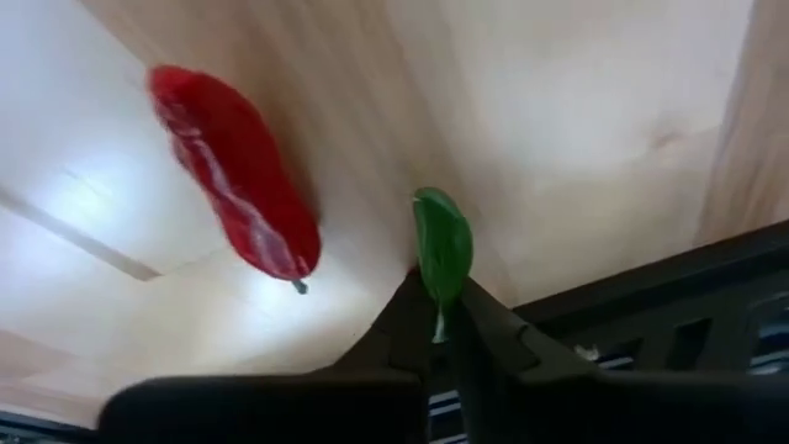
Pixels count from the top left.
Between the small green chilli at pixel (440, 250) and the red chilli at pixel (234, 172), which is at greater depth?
small green chilli
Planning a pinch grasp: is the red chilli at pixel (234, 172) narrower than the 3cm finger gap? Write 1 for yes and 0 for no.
1
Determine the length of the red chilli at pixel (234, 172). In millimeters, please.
41
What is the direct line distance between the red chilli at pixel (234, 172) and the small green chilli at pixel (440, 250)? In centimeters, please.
4.3
